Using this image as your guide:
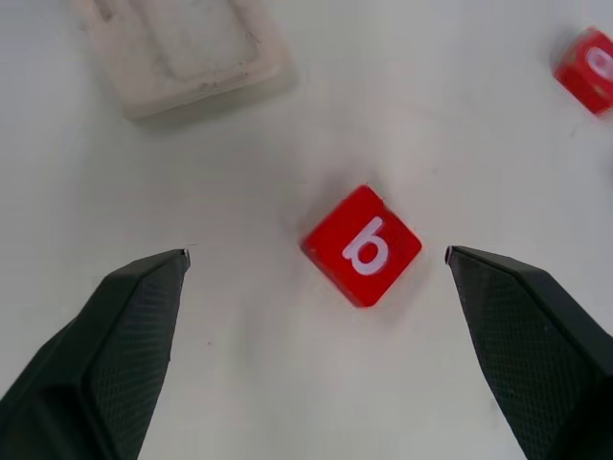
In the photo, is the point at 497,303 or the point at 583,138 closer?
the point at 497,303

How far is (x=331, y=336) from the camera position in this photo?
0.448 ft

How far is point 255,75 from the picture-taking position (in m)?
0.146

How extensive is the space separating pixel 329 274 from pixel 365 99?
77 millimetres

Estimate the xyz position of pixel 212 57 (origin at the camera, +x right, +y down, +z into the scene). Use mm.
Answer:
(-33, -64, 141)

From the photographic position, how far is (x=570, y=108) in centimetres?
18.1

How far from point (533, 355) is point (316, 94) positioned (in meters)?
0.123

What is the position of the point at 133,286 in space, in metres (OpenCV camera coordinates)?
(-0.032, 0.011, 0.072)

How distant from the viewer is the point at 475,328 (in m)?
0.090

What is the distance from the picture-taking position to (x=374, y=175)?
0.502 feet

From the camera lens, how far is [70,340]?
60mm

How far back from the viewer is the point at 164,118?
137 millimetres

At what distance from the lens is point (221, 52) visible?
14.2 centimetres

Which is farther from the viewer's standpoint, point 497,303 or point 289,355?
point 289,355

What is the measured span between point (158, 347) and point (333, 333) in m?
0.071

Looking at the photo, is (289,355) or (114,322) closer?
(114,322)

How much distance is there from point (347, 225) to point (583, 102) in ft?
0.458

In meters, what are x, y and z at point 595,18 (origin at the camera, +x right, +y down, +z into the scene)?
(0.153, -0.110, 0.196)

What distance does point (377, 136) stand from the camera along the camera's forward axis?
158 millimetres

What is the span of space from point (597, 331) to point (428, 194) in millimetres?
98

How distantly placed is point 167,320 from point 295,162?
0.268 feet
